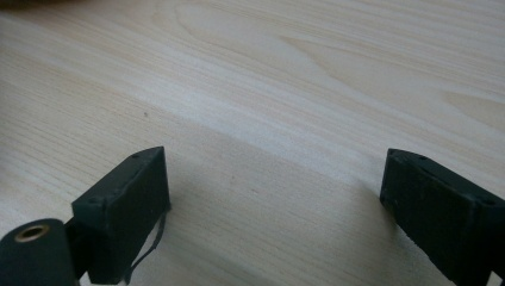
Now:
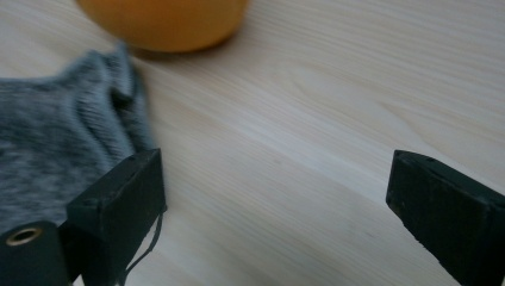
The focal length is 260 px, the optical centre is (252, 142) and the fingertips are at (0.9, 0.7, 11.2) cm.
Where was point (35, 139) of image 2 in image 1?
out of view
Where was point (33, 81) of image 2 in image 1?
out of view
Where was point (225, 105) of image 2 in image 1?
[89, 55]
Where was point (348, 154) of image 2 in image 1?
[236, 97]
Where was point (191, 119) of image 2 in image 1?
[40, 75]
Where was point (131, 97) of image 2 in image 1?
out of view
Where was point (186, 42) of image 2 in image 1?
out of view
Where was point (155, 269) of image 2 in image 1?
out of view
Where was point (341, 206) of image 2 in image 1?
[220, 159]
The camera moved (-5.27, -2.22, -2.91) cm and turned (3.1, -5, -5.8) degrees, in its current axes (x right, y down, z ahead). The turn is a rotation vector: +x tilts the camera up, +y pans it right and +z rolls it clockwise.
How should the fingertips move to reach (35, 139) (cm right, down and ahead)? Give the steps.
Match in image 1: out of view, so can't triangulate
Depth ≈ 15.5 cm
Right of the camera ≈ -13.1 cm
Down from the camera ≈ -0.2 cm
From the fingertips = (right, down, depth) - fingertips = (-13.1, -0.2, 15.5) - (0.9, 0.7, 11.2) = (-14.0, -0.9, 4.3) cm
Between the fingers? no
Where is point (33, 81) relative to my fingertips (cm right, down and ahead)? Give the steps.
Match in image 1: out of view, so can't triangulate
Depth ≈ 17.3 cm
Right of the camera = (x - centre x) * depth / focal length = (33 - 252) * 17.3 / 260 = -14.6 cm
Down from the camera = (y - centre y) * depth / focal length = (81 - 142) * 17.3 / 260 = -4.1 cm
From the fingertips = (right, down, depth) - fingertips = (-14.6, -4.1, 17.3) - (0.9, 0.7, 11.2) = (-15.5, -4.8, 6.1) cm
Between the fingers? no
